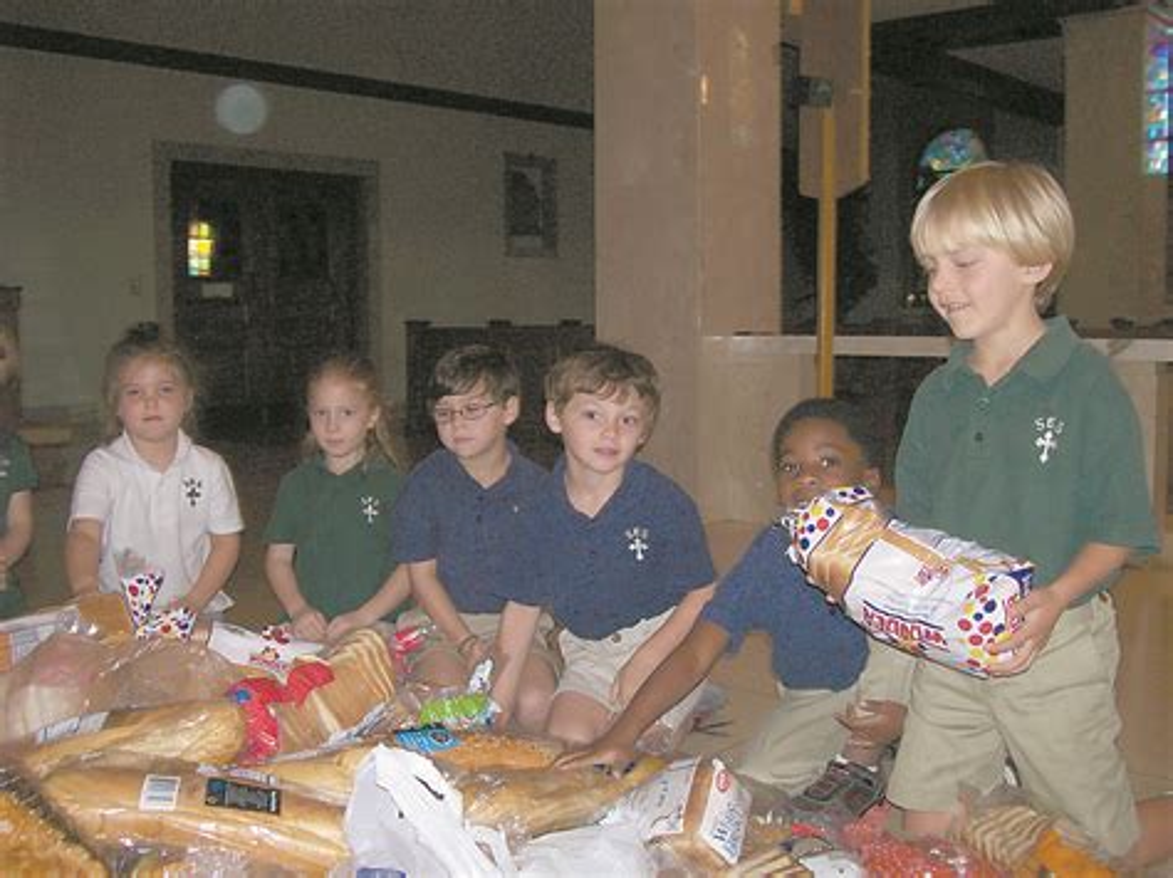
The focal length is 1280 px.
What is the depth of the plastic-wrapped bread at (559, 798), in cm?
189.3
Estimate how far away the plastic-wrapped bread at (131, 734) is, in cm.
195.7
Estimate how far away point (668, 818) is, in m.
1.806
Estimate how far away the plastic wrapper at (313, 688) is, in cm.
239.8
